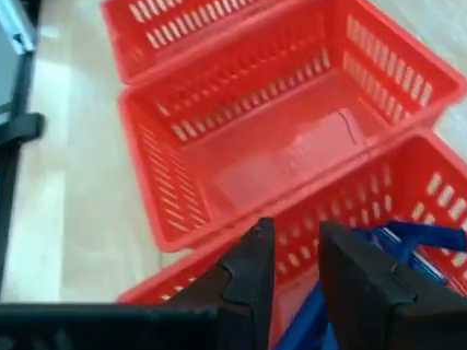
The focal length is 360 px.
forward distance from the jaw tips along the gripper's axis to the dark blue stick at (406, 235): 5.5 centimetres
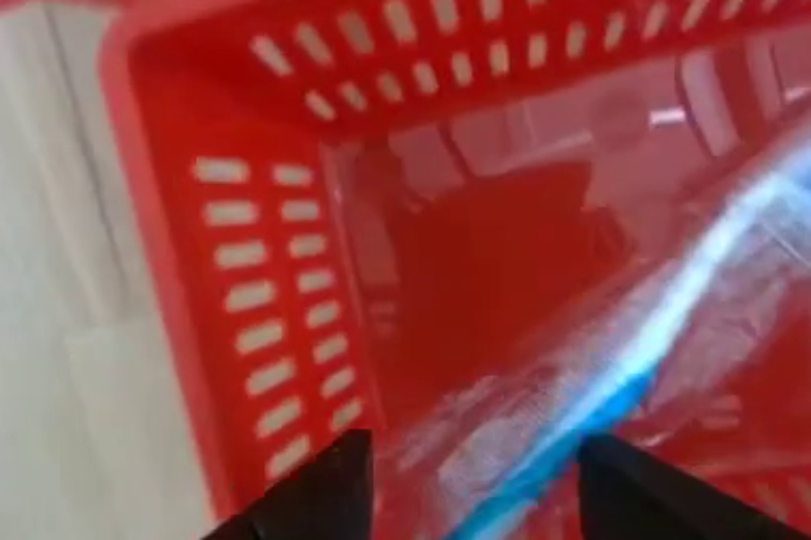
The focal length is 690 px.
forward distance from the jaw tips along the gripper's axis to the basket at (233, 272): 1.7 centimetres
